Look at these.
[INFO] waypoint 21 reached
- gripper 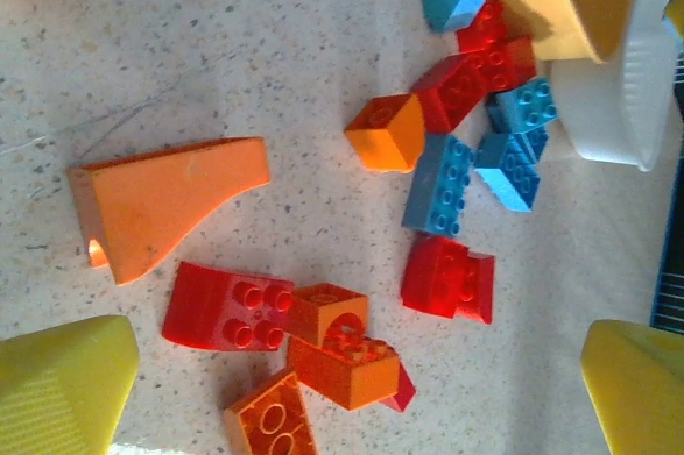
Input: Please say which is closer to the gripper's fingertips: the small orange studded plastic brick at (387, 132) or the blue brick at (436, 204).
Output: small orange studded plastic brick
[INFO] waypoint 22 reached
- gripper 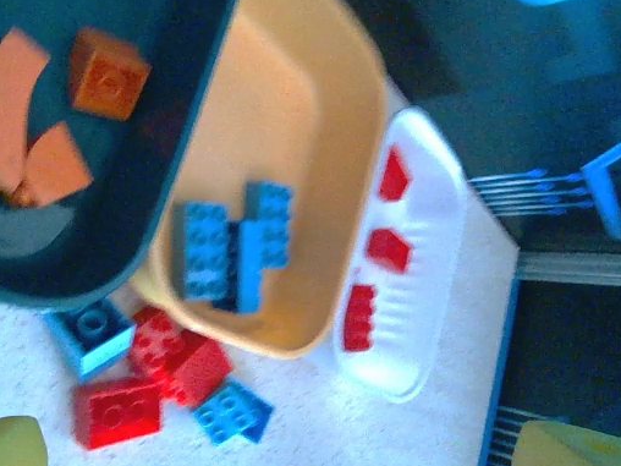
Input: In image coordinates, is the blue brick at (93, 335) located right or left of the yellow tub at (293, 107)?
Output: left
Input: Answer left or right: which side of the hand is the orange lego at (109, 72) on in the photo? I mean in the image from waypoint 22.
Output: left
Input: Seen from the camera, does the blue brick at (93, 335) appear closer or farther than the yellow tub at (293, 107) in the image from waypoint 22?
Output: closer
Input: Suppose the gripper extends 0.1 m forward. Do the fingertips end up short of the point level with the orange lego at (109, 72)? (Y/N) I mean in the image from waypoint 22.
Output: Y
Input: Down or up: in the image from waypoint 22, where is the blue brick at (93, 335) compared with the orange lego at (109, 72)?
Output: down
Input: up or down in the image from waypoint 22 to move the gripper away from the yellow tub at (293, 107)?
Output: down
